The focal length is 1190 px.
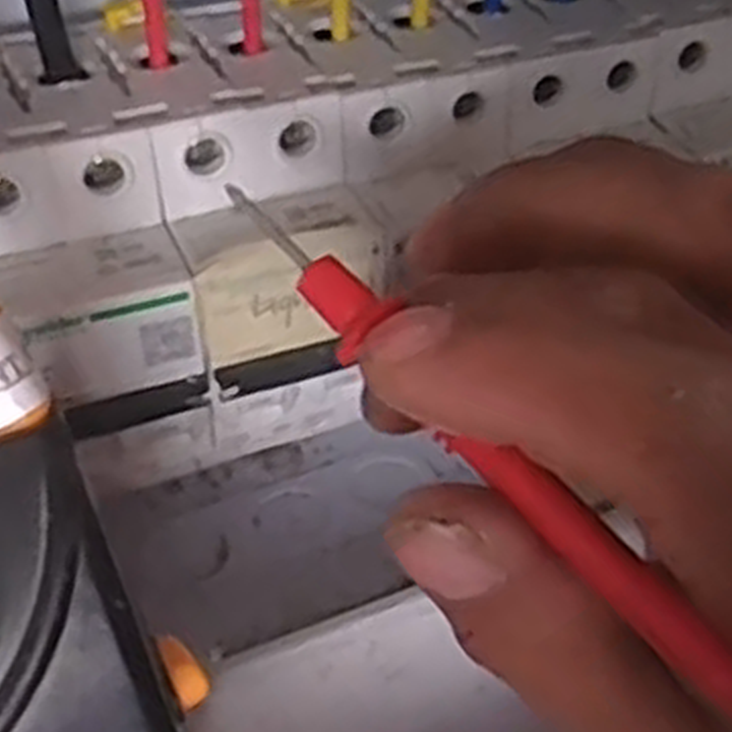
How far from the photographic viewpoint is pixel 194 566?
12.21 inches

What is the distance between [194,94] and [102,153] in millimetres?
22

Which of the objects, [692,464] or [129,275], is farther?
[129,275]

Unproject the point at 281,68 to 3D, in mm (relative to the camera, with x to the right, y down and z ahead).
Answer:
(-16, -58, 234)

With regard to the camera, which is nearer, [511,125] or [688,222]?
[688,222]

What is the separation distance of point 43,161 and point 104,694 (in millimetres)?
96

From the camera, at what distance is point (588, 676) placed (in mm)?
178

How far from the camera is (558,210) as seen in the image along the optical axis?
18.4 cm

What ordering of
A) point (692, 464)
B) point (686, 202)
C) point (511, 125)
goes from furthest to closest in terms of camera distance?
point (511, 125) > point (686, 202) > point (692, 464)

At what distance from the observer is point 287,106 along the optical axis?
0.732 feet

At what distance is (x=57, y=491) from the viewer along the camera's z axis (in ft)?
0.511

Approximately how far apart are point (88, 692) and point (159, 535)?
15.3 cm

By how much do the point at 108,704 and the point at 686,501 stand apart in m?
0.079

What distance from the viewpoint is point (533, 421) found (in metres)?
0.153

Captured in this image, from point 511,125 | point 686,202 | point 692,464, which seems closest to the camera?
point 692,464

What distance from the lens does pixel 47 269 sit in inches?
8.46

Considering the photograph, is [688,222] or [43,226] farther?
[43,226]

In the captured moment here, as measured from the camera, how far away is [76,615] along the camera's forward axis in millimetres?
155

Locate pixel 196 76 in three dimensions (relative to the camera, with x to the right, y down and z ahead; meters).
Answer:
(-0.032, -0.055, 0.231)

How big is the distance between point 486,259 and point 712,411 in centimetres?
5.5

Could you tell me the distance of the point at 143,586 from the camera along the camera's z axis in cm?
30.9

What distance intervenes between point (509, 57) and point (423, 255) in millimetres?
64

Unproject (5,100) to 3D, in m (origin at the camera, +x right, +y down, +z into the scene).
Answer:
(-0.065, -0.048, 0.222)
